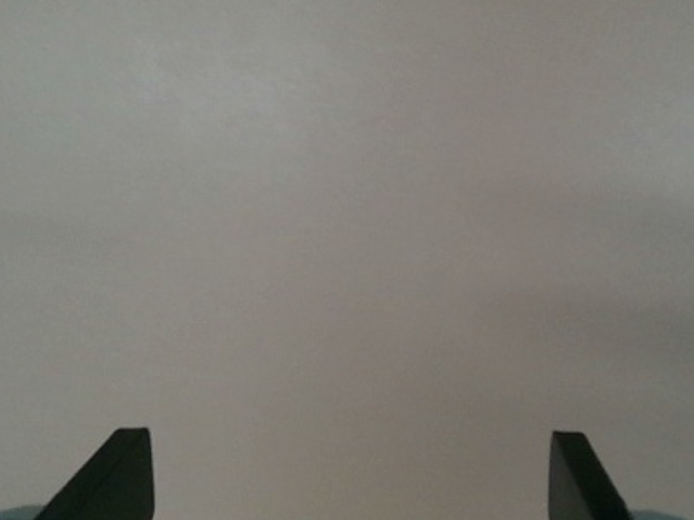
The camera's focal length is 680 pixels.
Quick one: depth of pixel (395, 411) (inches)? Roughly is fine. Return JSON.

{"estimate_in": 24}

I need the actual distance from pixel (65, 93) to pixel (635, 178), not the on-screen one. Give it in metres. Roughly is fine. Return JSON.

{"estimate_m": 0.49}

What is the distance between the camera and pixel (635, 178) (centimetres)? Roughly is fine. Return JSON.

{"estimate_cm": 55}

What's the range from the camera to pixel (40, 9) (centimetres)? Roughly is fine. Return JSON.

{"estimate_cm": 58}

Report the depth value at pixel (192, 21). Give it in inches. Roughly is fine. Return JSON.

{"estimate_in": 22}

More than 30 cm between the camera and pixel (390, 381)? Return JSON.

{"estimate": true}

